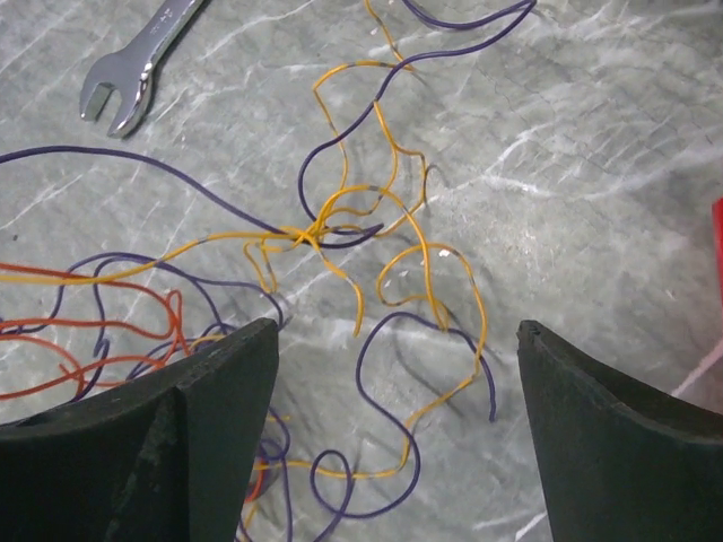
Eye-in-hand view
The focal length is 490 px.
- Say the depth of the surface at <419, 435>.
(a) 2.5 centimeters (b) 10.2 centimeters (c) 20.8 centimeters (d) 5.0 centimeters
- c
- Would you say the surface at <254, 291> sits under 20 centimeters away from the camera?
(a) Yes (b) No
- b
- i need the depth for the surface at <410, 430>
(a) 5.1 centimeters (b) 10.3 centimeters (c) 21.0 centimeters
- c
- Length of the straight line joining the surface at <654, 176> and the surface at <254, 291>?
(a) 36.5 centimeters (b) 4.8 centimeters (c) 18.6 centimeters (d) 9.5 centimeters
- c
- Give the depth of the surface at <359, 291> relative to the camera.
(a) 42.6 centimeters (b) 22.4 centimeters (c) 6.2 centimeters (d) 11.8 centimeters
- b
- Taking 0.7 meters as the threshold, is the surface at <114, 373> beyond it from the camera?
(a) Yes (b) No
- b
